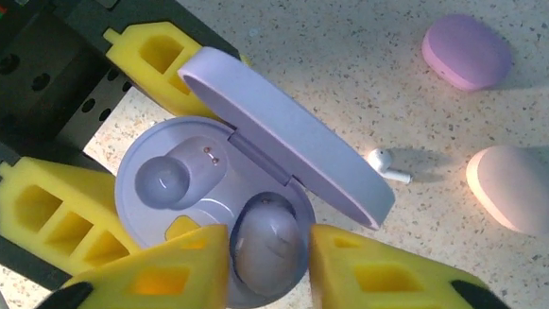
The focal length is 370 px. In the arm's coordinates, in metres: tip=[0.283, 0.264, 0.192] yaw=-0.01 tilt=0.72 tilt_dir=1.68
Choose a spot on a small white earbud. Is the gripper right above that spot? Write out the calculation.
Small white earbud: at (387, 164)
Where the gripper would land: (268, 243)
Gap right in the image ≈ 0.066 m
Gap up in the image ≈ 0.036 m
Image right, in the arm's axes = (cos(yaw), sin(yaw)) = (cos(-0.01), sin(-0.01)) = (1.000, -0.010)
Image up, in the arm's axes = (-sin(yaw), cos(yaw)) = (0.010, 1.000)
Move = gap right × image right + gap up × image up = 0.066 × (1.000, -0.010) + 0.036 × (0.010, 1.000) = (0.066, 0.035) m
Goal = tip + move = (0.283, 0.264) + (0.066, 0.035) = (0.349, 0.299) m
Length of the move = √(0.066² + 0.035²) = 0.075 m
Lined up (within 0.02 m)? 0.075 ≥ 0.02, so no
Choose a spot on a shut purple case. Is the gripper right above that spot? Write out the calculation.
Shut purple case: at (468, 51)
Where the gripper would land: (268, 243)
Gap right in the image ≈ 0.123 m
Gap up in the image ≈ 0.109 m
Image right, in the arm's axes = (cos(yaw), sin(yaw)) = (cos(-0.01), sin(-0.01)) = (1.000, -0.010)
Image up, in the arm's axes = (-sin(yaw), cos(yaw)) = (0.010, 1.000)
Move = gap right × image right + gap up × image up = 0.123 × (1.000, -0.010) + 0.109 × (0.010, 1.000) = (0.124, 0.108) m
Goal = tip + move = (0.283, 0.264) + (0.124, 0.108) = (0.407, 0.372) m
Length of the move = √(0.124² + 0.108²) = 0.164 m
Lined up (within 0.02 m)? 0.164 ≥ 0.02, so no
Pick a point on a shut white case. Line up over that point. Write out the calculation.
Shut white case: at (517, 187)
Where the gripper would land: (268, 243)
Gap right in the image ≈ 0.140 m
Gap up in the image ≈ 0.018 m
Image right, in the arm's axes = (cos(yaw), sin(yaw)) = (cos(-0.01), sin(-0.01)) = (1.000, -0.010)
Image up, in the arm's axes = (-sin(yaw), cos(yaw)) = (0.010, 1.000)
Move = gap right × image right + gap up × image up = 0.140 × (1.000, -0.010) + 0.018 × (0.010, 1.000) = (0.140, 0.017) m
Goal = tip + move = (0.283, 0.264) + (0.140, 0.017) = (0.423, 0.281) m
Length of the move = √(0.140² + 0.017²) = 0.141 m
Already lined up (within 0.02 m)? 0.141 ≥ 0.02, so no
